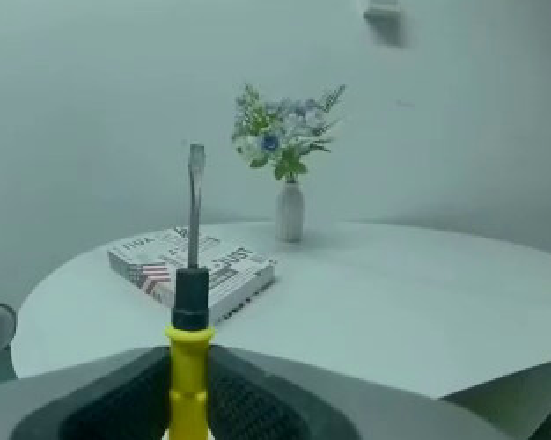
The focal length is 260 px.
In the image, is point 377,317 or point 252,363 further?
point 377,317

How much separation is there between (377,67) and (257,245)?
548mm

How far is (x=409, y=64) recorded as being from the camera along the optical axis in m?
0.659

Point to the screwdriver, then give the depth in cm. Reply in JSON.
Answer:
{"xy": [187, 379], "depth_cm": 9.6}

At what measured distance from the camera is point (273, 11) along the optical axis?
0.585 m

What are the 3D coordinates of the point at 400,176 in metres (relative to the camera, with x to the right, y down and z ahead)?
(0.344, -0.115, 0.736)

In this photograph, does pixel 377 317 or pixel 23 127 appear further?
pixel 23 127

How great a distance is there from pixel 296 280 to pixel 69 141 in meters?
0.721

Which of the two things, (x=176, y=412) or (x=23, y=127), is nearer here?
(x=176, y=412)

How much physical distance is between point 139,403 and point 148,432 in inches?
0.75

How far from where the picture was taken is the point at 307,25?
60.5 cm

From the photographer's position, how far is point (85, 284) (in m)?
0.351

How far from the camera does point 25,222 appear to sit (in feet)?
2.102

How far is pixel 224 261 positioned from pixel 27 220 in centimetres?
78.5

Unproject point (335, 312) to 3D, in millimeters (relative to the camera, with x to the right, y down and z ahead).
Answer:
(84, 123, 361)

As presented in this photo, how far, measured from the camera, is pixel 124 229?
689 mm

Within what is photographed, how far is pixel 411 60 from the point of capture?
2.156 ft

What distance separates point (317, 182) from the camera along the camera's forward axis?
28.13 inches
